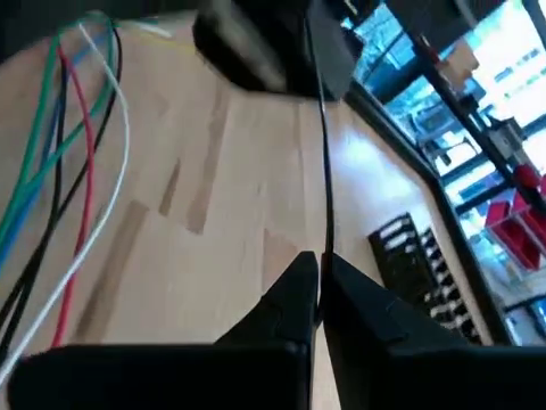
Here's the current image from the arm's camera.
Operator: Depth to point (305, 379), please. Give it in cm. Tell me briefly.
Robot: That's 3.5 cm.
Operator: How far off is point (385, 214) from whoever took this picture (cm)? Tell me briefly.
Robot: Maybe 42.6 cm.
Operator: Give me the range from the camera to point (321, 82). Give it in cm. Tell me briefly.
Robot: Depth: 11.1 cm.
Operator: How far is point (339, 172) from me, looking through this camera (cm)? Tell me briefly.
Robot: Roughly 39.7 cm.
Operator: Can you tell how far point (485, 122) is from the camera (cm)? Tell me briefly.
Robot: Its depth is about 239.6 cm.
Operator: am i right that point (534, 199) is further from camera than point (506, 280)
Yes or no?
Robot: No
Operator: Between point (385, 214) and point (534, 199), what's the distance (cm)? Tell me briefly.
Robot: Roughly 267.4 cm.
